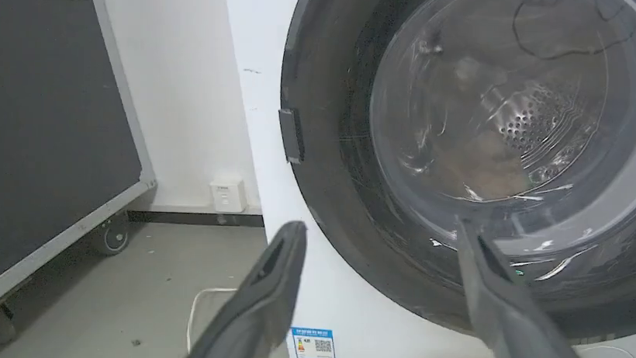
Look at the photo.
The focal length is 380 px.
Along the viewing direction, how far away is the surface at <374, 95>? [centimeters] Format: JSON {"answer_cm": 44.6}
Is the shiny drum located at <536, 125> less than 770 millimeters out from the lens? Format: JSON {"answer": true}
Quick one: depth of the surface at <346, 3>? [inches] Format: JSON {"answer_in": 15.2}
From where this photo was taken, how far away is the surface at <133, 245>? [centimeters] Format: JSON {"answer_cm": 124.7}
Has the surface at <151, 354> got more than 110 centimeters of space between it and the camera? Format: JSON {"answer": false}
